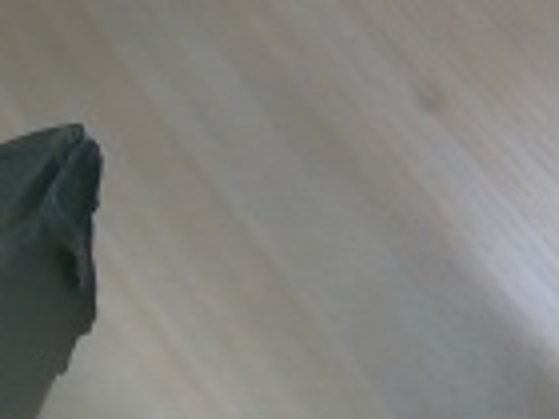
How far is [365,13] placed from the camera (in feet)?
0.561

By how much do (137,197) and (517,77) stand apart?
7.5 cm

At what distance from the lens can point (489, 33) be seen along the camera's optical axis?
166 millimetres

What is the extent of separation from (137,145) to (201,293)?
0.032m

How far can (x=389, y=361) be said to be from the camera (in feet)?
0.487

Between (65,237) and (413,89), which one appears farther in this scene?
(413,89)

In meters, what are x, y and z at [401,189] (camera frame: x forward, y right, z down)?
(0.158, 0.022, -0.004)

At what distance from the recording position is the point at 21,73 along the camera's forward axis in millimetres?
178

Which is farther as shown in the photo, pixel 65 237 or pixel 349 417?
pixel 349 417

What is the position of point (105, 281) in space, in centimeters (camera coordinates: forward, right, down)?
(16.0, -3.1, 1.3)

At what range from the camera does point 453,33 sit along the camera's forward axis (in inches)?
6.57

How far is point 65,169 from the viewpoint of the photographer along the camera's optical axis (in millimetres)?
91

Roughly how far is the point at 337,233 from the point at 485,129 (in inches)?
1.33

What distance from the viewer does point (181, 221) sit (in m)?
0.162

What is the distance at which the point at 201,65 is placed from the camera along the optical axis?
172 millimetres

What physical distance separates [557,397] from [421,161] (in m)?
0.047

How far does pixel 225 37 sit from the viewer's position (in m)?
0.174

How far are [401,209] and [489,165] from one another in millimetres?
18

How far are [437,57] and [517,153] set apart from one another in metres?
0.025

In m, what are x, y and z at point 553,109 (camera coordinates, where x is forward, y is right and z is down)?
(0.159, 0.051, -0.019)
